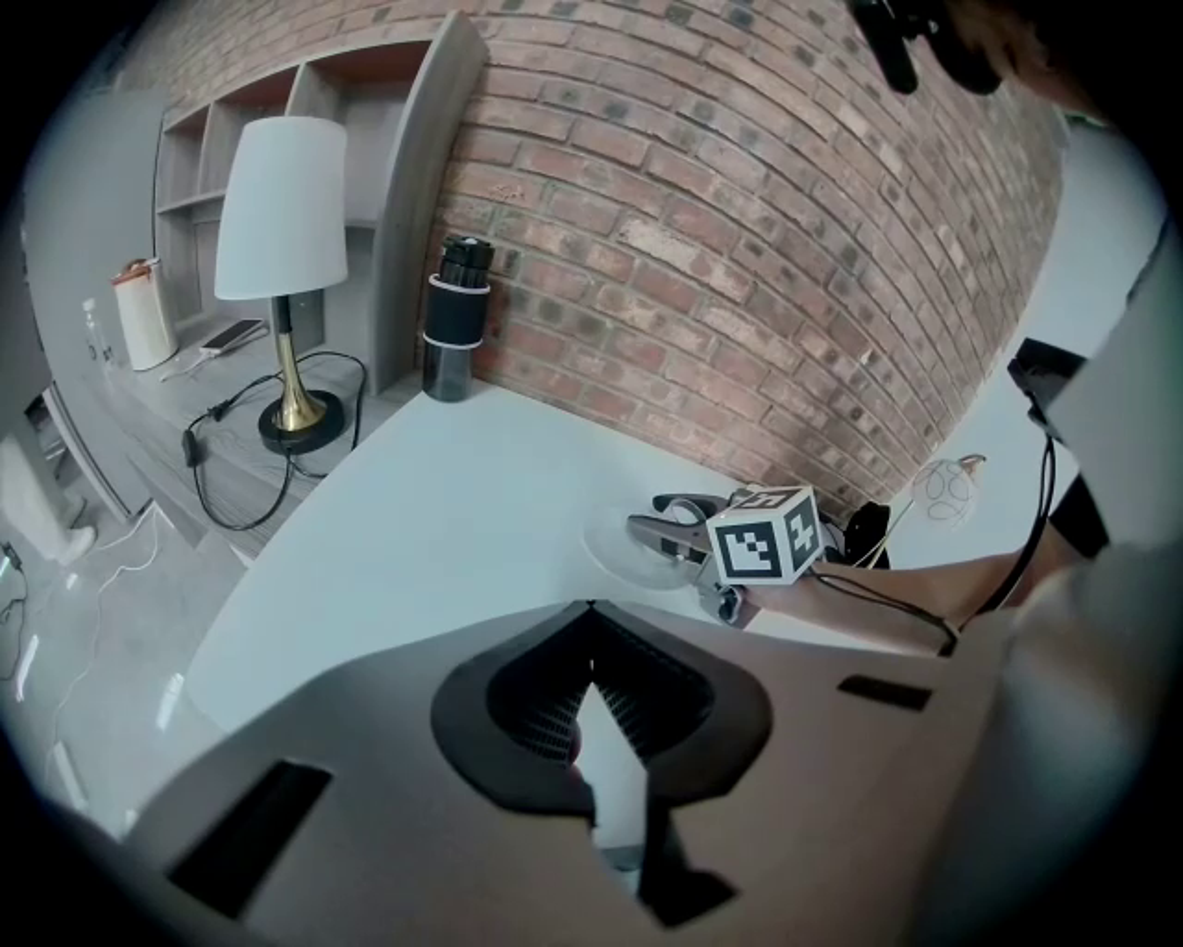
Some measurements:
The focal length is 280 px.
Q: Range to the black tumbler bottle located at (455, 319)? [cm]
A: The camera is separated from the black tumbler bottle located at (455, 319) by 34.7cm.
